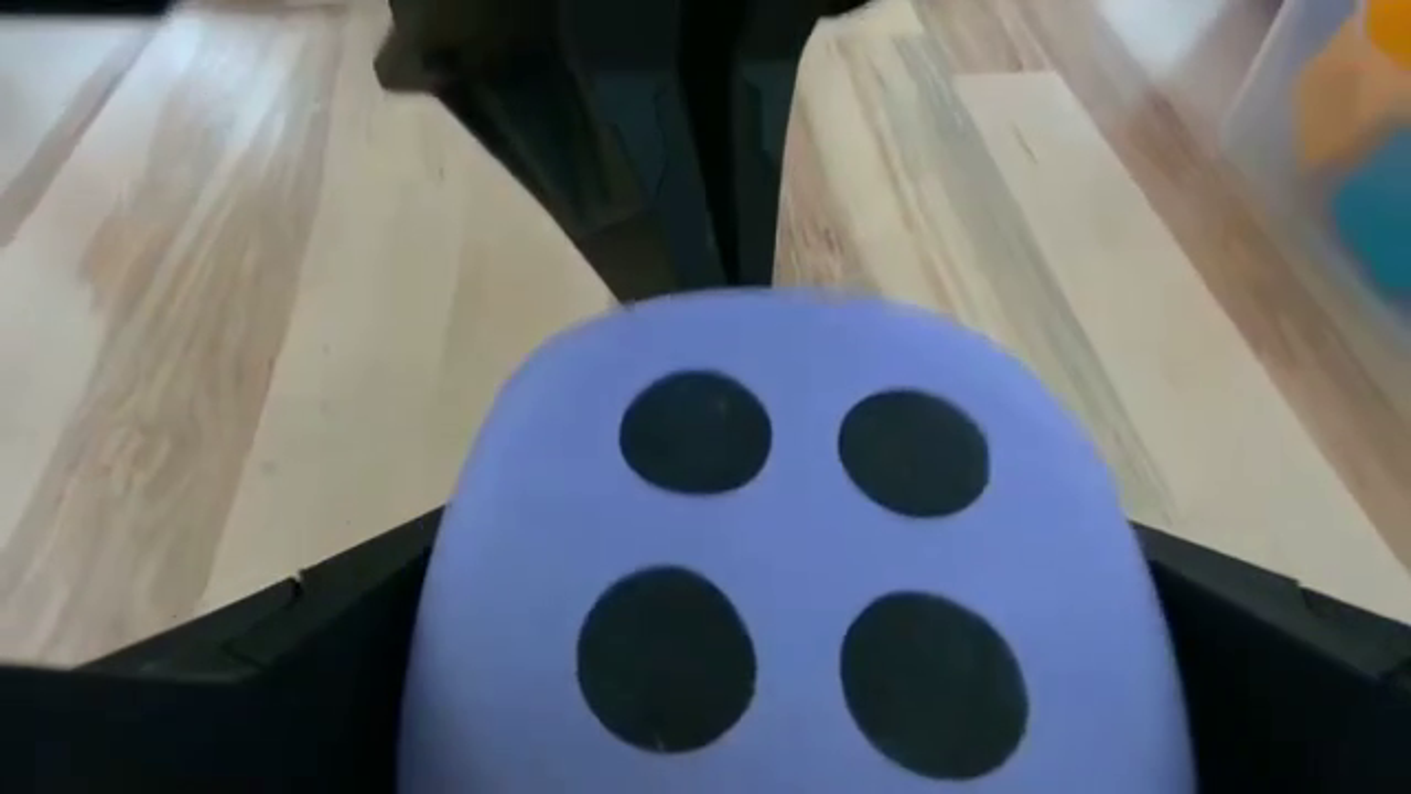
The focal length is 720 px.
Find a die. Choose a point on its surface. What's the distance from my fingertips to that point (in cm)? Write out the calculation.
Where the fingertips would meet: pixel (774, 523), depth ≈ 10.9 cm
Die: pixel (783, 561), depth ≈ 7.2 cm
Forward = object depth - fingertip depth = 7.2 - 10.9 = -3.7 cm
Right of the fingertips ≈ -0.3 cm
Down from the fingertips ≈ -0.2 cm
Straight-line distance = √(forward² + right² + down²) = √((-3.7)² + (-0.3)² + (-0.2)²) = 3.7 cm
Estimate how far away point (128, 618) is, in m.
0.15
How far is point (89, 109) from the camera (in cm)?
25.5
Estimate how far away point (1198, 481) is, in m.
0.17
